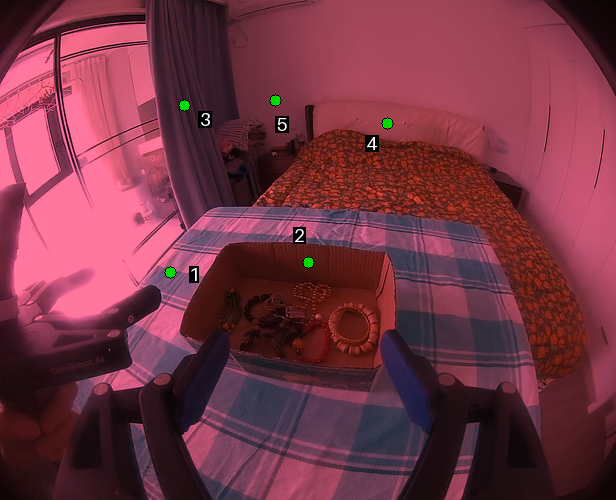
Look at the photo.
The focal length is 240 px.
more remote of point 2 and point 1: point 1
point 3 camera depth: 4 ft
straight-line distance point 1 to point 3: 5 ft
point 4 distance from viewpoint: 6 ft
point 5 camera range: 7 ft
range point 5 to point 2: 8 ft
